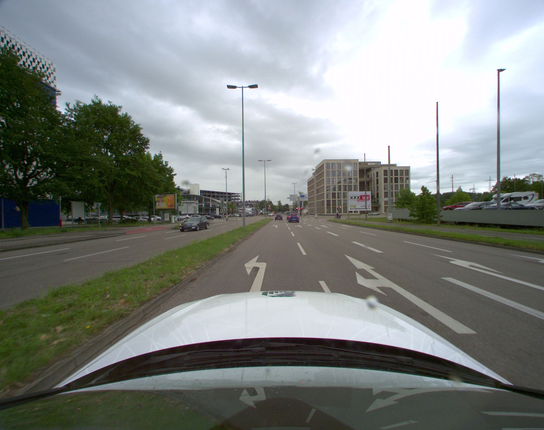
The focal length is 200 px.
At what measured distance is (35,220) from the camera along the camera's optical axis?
109 ft

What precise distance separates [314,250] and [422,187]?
2004cm

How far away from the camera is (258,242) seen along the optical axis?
427 inches

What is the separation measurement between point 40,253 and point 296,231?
14756mm

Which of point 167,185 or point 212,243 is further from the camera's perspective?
point 167,185

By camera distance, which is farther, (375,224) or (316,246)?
(375,224)

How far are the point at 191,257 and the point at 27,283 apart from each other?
3.42 meters

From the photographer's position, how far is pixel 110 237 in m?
17.5

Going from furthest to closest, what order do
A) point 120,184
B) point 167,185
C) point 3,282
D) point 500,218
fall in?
point 167,185
point 120,184
point 500,218
point 3,282

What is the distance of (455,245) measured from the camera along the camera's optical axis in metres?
9.30

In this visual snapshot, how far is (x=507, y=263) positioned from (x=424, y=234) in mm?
7879

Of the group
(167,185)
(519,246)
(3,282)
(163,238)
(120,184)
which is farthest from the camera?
(167,185)

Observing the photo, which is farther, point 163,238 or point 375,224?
point 375,224

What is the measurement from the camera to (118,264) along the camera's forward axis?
617cm

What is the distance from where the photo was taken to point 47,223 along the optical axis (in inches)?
1379

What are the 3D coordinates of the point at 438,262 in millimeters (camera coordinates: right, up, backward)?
(4918, -1442, -6155)

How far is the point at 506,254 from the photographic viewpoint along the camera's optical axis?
23.4 ft

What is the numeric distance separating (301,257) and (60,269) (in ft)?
23.4

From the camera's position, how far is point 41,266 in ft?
20.8

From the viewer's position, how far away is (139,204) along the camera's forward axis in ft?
134

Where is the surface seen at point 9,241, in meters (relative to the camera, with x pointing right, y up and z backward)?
(-18.26, -1.88, -13.99)

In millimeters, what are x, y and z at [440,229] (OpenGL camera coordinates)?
(12771, -1190, -15776)

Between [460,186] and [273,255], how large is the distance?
2522 inches
